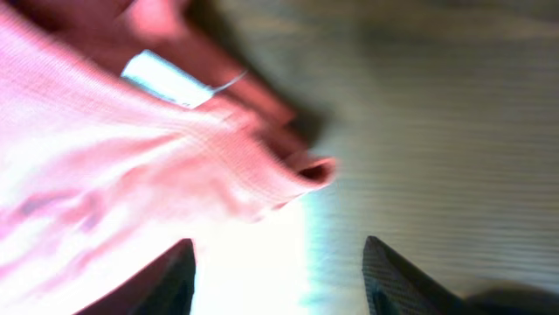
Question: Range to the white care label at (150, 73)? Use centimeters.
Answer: About 14.6 centimeters

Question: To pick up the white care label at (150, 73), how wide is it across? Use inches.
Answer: About 0.7 inches

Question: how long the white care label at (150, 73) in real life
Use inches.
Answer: About 1.7 inches

